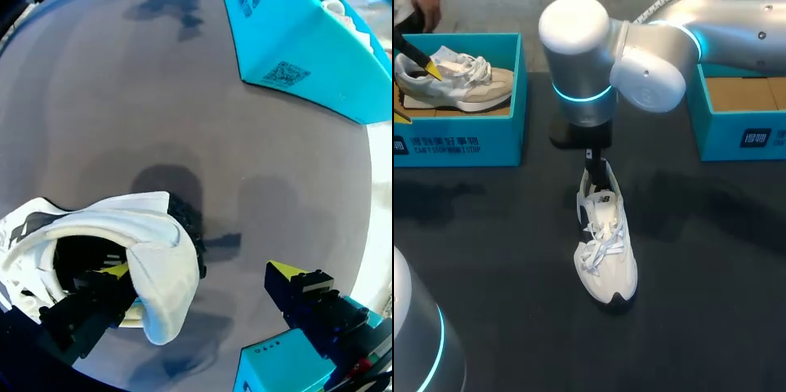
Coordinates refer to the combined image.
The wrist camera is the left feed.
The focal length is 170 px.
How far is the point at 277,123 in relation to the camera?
0.179 metres

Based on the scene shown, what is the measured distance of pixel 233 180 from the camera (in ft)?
0.577

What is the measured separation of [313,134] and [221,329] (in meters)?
0.311

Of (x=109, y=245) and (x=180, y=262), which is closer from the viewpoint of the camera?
(x=180, y=262)

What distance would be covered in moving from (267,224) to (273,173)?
6.0 centimetres

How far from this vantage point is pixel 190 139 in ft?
0.545

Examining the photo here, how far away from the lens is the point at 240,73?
0.165m

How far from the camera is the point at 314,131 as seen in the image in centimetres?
19.0

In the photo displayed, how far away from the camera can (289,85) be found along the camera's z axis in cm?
15.6

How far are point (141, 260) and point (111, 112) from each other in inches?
6.17

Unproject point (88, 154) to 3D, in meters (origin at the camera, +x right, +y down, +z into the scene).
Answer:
(-0.112, -0.043, 0.150)

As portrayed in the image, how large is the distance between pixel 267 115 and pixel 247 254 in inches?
6.58

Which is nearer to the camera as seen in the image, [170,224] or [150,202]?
[170,224]

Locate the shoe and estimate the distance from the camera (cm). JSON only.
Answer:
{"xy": [153, 245], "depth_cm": 7.8}

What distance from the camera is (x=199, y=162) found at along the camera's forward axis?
0.169 metres

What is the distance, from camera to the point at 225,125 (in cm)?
17.0

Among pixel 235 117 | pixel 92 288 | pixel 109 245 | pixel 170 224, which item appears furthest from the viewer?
pixel 235 117

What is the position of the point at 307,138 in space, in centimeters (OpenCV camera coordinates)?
(14.9, -8.0, 18.8)
